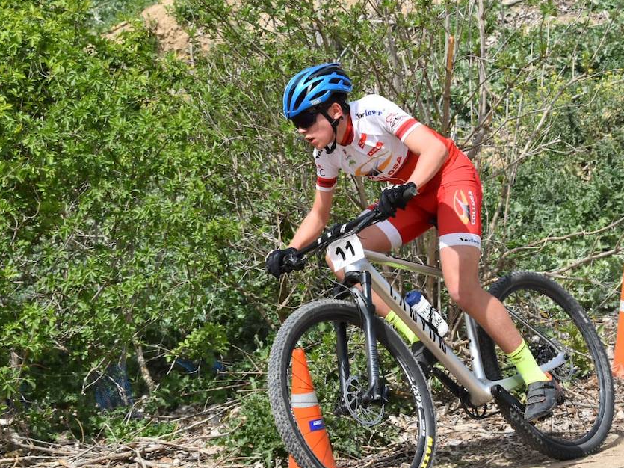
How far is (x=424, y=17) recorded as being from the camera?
6553 millimetres

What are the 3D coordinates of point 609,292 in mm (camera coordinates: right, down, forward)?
(2484, 490, 8691)

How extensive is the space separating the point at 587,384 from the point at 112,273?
3282mm

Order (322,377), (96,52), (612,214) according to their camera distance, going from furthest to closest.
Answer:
(612,214), (96,52), (322,377)

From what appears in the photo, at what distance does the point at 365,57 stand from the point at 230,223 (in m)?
1.41

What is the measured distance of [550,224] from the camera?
9.80m

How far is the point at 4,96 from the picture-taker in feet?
22.1

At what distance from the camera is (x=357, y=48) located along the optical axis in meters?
6.78

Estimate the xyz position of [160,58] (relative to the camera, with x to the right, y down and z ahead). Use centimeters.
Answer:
(-117, -135, 809)

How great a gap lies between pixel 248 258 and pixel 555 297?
102 inches

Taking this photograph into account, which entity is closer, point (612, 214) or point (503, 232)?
point (503, 232)

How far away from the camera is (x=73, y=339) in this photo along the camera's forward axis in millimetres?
7040

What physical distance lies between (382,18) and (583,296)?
134 inches

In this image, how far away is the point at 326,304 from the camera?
490 cm

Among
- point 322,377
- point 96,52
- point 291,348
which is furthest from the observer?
point 96,52

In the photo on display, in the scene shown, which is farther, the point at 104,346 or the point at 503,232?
the point at 503,232

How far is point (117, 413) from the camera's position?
7.17m

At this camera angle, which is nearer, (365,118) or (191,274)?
(365,118)

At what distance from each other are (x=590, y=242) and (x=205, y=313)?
3.69 m

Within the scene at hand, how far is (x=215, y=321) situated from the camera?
26.2ft

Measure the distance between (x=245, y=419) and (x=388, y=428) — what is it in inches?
34.8

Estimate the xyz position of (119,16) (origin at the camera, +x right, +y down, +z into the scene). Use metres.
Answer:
(-1.51, -1.71, 8.25)

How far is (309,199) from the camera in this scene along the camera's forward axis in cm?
737
